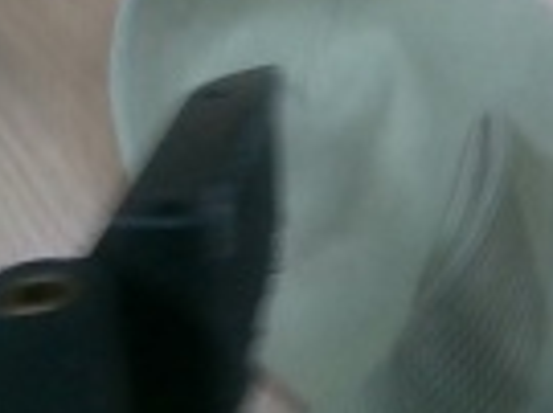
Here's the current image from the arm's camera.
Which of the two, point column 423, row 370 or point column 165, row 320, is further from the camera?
Point column 423, row 370.
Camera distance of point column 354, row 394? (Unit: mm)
138mm.
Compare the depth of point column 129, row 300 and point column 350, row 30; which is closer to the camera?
Point column 129, row 300.
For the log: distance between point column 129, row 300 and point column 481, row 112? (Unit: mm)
91mm.
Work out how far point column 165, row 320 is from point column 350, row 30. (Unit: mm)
95mm.
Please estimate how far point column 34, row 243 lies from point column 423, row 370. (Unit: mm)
68mm.
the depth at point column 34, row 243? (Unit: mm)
157mm.
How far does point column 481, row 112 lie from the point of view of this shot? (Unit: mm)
148mm.
